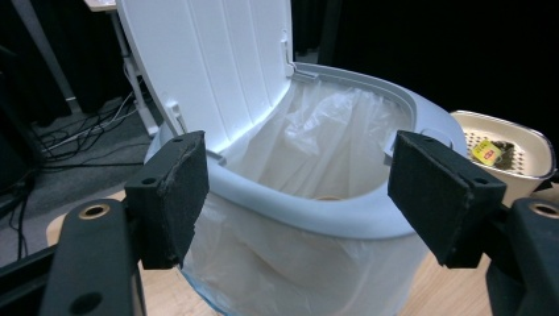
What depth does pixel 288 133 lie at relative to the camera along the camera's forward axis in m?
0.31

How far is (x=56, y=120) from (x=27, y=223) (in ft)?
2.94

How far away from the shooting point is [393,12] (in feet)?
3.98

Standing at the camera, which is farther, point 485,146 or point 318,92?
point 485,146

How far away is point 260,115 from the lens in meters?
0.27

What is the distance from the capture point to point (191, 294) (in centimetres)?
35.9

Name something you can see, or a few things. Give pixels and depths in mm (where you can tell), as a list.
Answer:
- white lid [210,62]: 207 mm
- clear liner bag [330,141]

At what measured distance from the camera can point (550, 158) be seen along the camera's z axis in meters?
0.37

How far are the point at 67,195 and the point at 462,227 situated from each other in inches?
68.24

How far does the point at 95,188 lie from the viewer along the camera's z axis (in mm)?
1443

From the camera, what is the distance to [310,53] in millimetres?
2795

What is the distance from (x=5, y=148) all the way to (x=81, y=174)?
0.33 meters

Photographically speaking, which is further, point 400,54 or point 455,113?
point 400,54

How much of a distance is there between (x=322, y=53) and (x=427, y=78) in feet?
2.47

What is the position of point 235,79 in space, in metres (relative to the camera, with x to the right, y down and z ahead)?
(-0.036, -0.064, 0.233)

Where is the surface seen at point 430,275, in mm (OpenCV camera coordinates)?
(201, 157, 379)

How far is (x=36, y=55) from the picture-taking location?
163.6 cm
